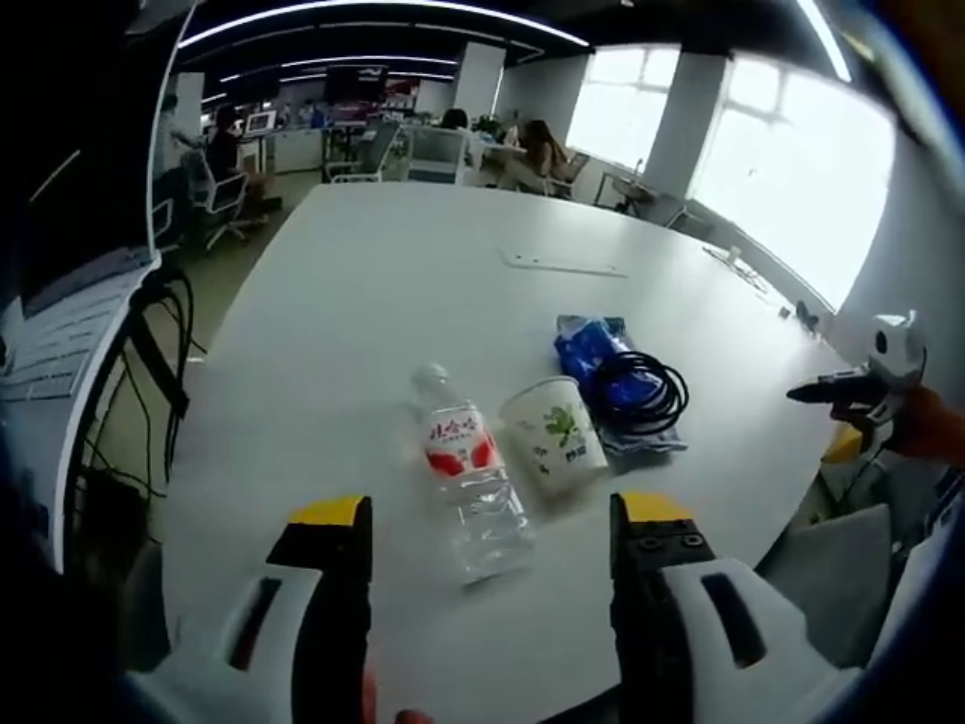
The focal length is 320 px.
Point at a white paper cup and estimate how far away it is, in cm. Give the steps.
Pixel: (548, 423)
Endpoints: (519, 451), (589, 420)
Span in pixels = sqrt((589 - 519)^2 + (451 - 420)^2) = 77 px
Physical span ≈ 6.0 cm
Distance = focal length * physical span / span in pixels = 320 * 6.0 / 77 = 24.9 cm
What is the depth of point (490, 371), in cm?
33.9
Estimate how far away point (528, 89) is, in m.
4.244
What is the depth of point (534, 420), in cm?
23.6
